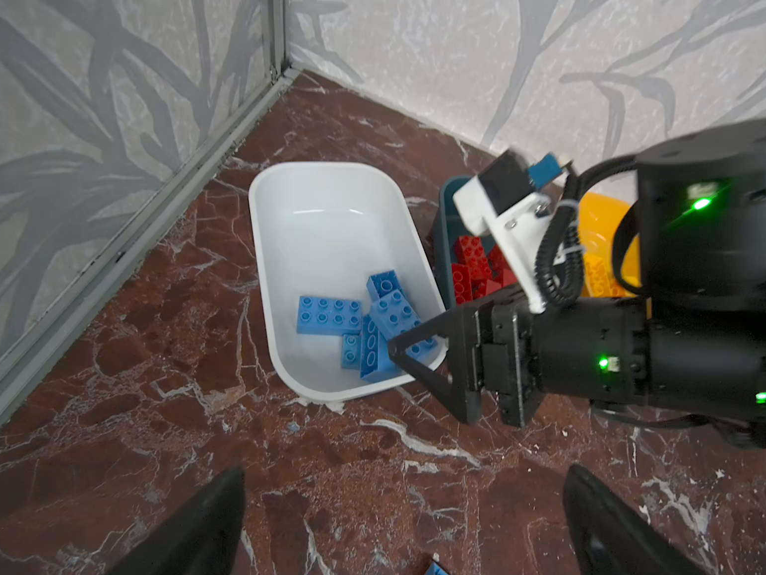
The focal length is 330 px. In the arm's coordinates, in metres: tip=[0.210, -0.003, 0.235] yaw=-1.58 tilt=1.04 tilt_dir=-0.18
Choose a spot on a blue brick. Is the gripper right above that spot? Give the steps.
Blue brick: pixel (327, 315)
Where the gripper would land: (323, 509)
Error right in the image ≈ -0.016 m
Error up in the image ≈ 0.155 m
Image right, in the arm's axes = (cos(yaw), sin(yaw)) = (cos(-1.58), sin(-1.58)) = (-0.009, -1.000)
Image up, in the arm's axes = (-sin(yaw), cos(yaw)) = (1.000, -0.009)
Move = error right × image right + error up × image up = -0.016 × (-0.009, -1.000) + 0.155 × (1.000, -0.009) = (0.155, 0.015) m
Goal = tip + move = (0.210, -0.003) + (0.155, 0.015) = (0.365, 0.012) m
Length of the move = √(0.155² + 0.015²) = 0.156 m
Lined up (within 0.02 m)? 0.156 ≥ 0.02, so no
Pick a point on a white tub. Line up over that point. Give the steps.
White tub: pixel (334, 228)
Where the gripper would land: (323, 509)
Error right in the image ≈ -0.020 m, ignoring height (the point only appears right of the landing spot because of the viewpoint)
Error up in the image ≈ 0.279 m
Image right, in the arm's axes = (cos(yaw), sin(yaw)) = (cos(-1.58), sin(-1.58)) = (-0.009, -1.000)
Image up, in the arm's axes = (-sin(yaw), cos(yaw)) = (1.000, -0.009)
Move = error right × image right + error up × image up = -0.020 × (-0.009, -1.000) + 0.279 × (1.000, -0.009) = (0.279, 0.017) m
Goal = tip + move = (0.210, -0.003) + (0.279, 0.017) = (0.489, 0.014) m
Length of the move = √(0.279² + 0.017²) = 0.280 m
Lined up before moving (within 0.02 m)? 0.280 ≥ 0.02, so no
